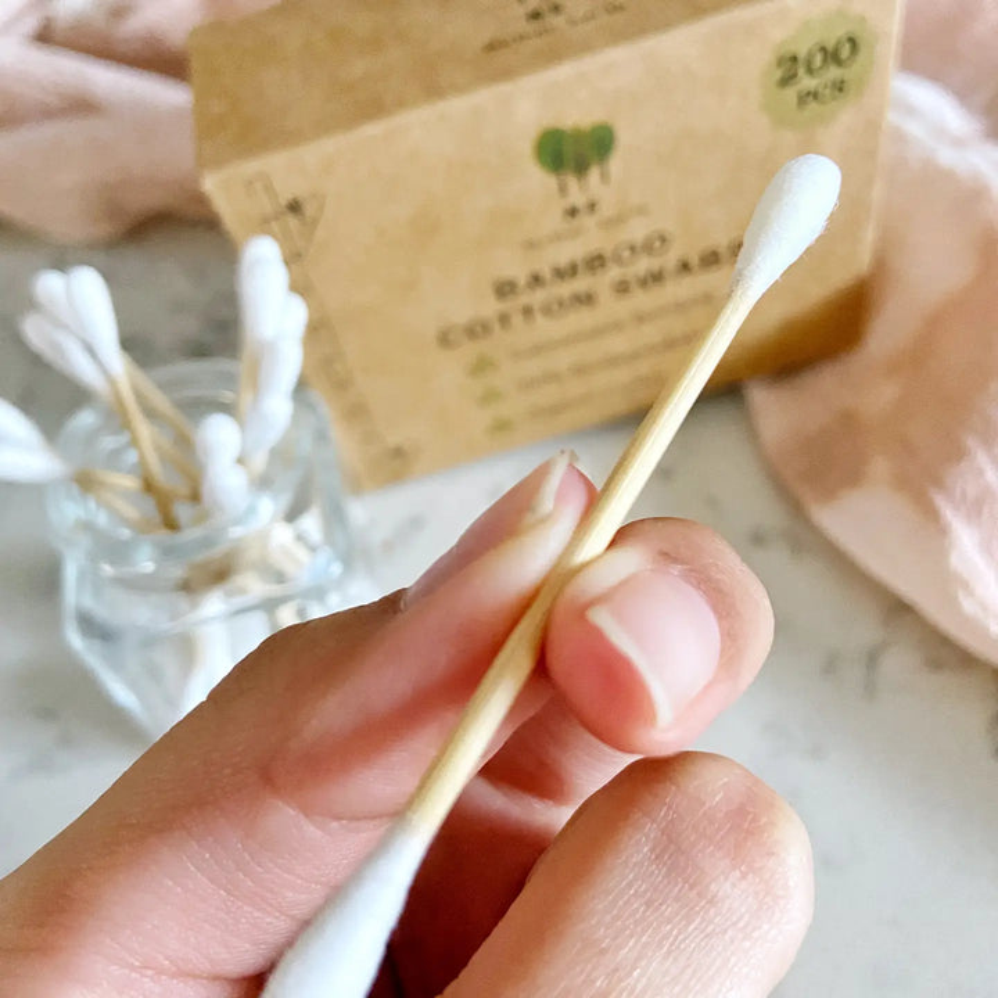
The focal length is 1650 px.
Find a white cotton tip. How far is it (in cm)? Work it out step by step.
Location: (786, 222)
Opposite edges: (742, 293), (826, 157)
Apparent span = sqrt((826 - 742)**2 + (293 - 157)**2) = 160 px
Actual span ~ 1.2 cm
Distance = focal length * actual span / apparent span = 1650 * 1.2 / 160 = 12.4 cm
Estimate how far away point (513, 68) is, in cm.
15.7
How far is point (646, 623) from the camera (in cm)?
13.0
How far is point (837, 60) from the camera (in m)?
0.17
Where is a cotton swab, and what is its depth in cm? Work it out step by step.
Location: (402, 848)
Opposite edges: (305, 994), (825, 162)
Apparent span = sqrt((825 - 305)**2 + (994 - 162)**2) = 981 px
Actual span ~ 7.0 cm
Distance = focal length * actual span / apparent span = 1650 * 7.0 / 981 = 11.8 cm
